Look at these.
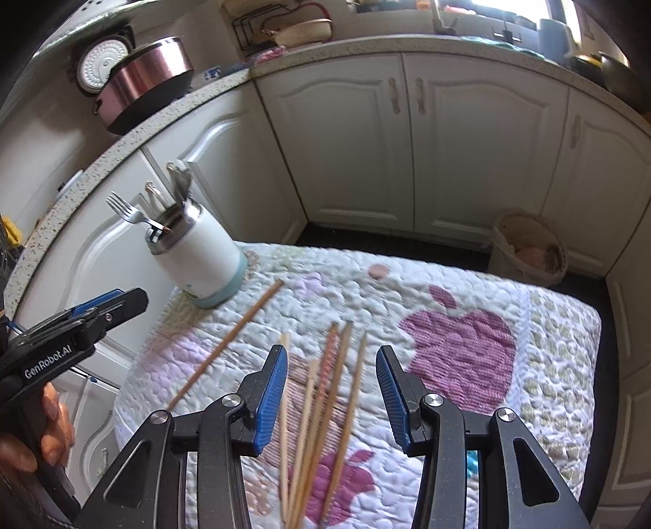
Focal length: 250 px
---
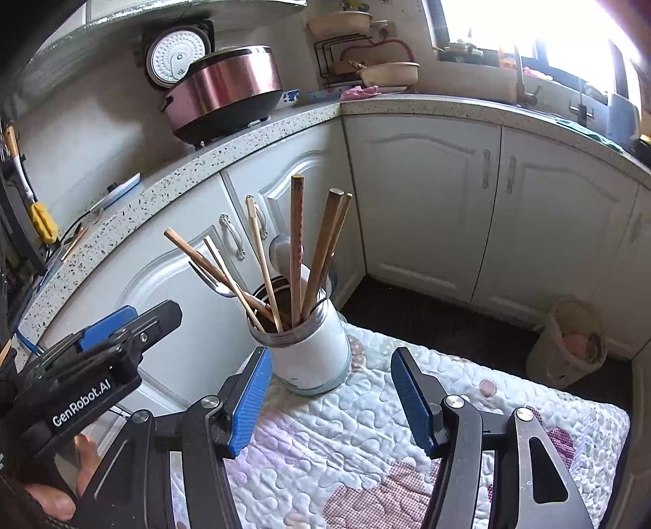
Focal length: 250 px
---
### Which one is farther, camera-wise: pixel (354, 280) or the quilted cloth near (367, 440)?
Pixel (354, 280).

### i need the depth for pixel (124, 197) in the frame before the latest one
Roughly 36.0 cm.

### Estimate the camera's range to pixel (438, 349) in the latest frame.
Roughly 81.7 cm.

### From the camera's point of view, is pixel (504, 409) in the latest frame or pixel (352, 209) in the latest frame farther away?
Pixel (352, 209) in the latest frame.

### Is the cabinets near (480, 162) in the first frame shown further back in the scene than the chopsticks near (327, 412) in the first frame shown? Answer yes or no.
Yes.

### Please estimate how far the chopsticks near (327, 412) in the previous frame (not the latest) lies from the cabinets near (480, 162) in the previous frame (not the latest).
Roughly 73.9 cm.

